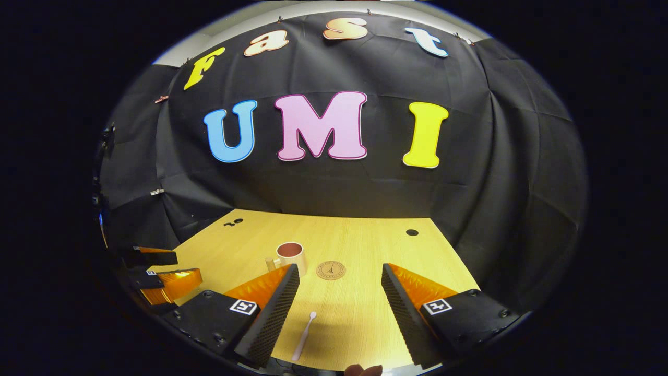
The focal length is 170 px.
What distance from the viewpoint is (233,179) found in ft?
2.42

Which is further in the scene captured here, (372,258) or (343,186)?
(343,186)

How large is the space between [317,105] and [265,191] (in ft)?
1.66

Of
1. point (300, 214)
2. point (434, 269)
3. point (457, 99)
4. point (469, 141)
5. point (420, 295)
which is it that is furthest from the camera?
point (300, 214)

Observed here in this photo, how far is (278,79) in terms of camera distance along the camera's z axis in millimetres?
487

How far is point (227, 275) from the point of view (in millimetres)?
377

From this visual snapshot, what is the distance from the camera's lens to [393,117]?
54.2cm

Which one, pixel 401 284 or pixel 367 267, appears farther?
pixel 367 267

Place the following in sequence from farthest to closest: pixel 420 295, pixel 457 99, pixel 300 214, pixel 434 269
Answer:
1. pixel 300 214
2. pixel 457 99
3. pixel 434 269
4. pixel 420 295

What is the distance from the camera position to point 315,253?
0.53m

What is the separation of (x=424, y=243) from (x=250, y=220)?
0.79 m

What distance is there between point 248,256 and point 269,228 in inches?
8.17

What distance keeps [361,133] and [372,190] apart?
10.80 inches

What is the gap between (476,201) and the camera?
64.5 centimetres

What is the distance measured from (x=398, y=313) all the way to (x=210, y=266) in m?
0.60

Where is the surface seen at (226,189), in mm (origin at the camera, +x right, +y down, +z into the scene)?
(-589, -24, 776)

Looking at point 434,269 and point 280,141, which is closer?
point 434,269

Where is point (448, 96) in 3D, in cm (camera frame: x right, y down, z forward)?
(45.9, -44.5, 45.6)

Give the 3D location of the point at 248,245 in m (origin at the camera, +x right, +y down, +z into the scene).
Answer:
(-0.333, 0.227, 0.552)

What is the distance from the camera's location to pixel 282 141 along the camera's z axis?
620 millimetres

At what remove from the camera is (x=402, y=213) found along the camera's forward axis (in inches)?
29.46

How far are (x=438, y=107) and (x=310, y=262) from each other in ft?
2.60

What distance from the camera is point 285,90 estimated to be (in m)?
0.51
